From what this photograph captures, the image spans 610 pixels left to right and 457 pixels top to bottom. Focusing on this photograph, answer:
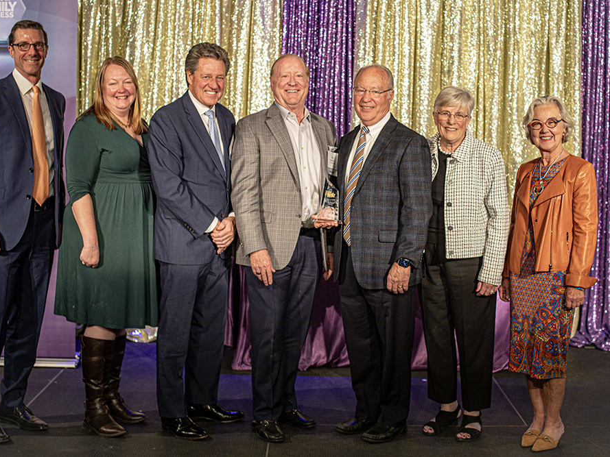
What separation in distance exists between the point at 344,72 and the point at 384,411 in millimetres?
2685

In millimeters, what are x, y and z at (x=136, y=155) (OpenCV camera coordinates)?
(-792, -346, 2771)

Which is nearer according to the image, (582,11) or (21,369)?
(21,369)

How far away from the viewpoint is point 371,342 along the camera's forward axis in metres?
2.88

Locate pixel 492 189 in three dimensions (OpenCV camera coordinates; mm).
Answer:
(880, -184, 2811)

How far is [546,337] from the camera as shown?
273 cm

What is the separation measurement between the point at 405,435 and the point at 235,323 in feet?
5.69

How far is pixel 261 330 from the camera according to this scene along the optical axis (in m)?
2.81

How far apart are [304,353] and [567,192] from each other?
80.2 inches

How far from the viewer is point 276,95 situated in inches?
111

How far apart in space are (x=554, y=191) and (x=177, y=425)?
207 cm

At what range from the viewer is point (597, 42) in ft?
15.1

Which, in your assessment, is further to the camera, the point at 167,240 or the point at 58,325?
the point at 58,325

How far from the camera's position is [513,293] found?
2849mm

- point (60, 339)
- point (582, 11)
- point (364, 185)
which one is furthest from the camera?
point (582, 11)

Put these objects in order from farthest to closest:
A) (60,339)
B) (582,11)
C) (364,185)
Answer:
(582,11)
(60,339)
(364,185)

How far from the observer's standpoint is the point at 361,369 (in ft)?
9.42

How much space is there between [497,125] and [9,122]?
3.45 m

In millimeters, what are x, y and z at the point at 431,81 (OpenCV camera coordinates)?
(972, -1130, 4570)

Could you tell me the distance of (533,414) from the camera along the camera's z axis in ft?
10.5

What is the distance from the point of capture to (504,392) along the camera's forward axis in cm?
358

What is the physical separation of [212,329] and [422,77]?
8.91 ft

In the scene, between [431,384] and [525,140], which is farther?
[525,140]
